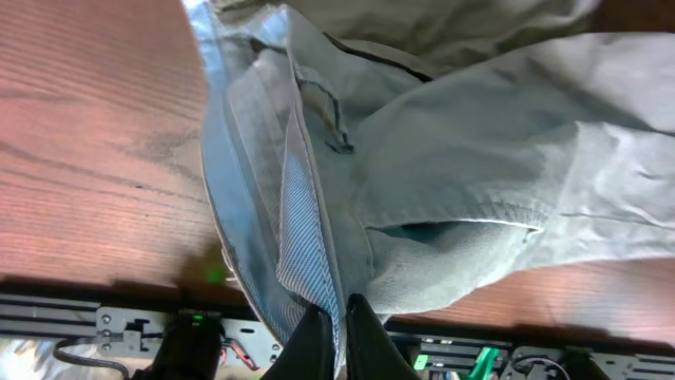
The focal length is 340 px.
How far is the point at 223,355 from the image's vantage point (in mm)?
373

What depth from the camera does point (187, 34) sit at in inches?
11.45

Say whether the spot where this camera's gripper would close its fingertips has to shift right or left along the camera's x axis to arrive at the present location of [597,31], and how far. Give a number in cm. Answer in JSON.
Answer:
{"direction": "right", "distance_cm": 25.0}

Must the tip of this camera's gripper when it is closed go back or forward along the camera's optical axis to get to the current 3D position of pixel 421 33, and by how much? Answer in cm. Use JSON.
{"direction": "forward", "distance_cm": 18.2}

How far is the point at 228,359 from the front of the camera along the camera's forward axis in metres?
0.37

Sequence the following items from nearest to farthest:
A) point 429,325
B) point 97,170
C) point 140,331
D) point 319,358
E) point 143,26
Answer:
point 319,358
point 143,26
point 97,170
point 140,331
point 429,325

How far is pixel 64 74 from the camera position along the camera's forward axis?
0.957 ft

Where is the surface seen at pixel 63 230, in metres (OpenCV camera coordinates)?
(-0.281, 0.041, 0.344)

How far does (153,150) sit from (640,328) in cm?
69.0

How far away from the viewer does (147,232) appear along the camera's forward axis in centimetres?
35.5

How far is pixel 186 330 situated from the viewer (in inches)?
14.14

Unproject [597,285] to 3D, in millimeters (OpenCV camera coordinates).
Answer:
(347, 128, 458)

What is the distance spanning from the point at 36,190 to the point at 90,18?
0.566 ft

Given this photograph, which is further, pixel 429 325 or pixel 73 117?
pixel 429 325

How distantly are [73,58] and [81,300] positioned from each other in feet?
0.79

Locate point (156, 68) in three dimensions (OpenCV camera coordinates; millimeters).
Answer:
(-161, -107, 298)

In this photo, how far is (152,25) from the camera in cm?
28.6

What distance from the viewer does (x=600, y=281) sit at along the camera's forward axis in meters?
0.46

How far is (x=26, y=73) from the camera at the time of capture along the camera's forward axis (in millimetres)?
288

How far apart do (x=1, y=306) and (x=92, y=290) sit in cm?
7.7

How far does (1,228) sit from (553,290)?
2.089 ft

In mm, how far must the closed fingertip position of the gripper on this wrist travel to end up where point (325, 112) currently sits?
190

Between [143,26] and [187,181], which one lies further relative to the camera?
[187,181]

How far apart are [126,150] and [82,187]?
0.06 metres

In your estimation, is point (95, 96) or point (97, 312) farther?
point (97, 312)

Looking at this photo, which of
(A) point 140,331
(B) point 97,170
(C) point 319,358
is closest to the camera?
(C) point 319,358

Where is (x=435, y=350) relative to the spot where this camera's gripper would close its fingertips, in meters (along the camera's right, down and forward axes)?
(0.123, 0.173, 0.343)
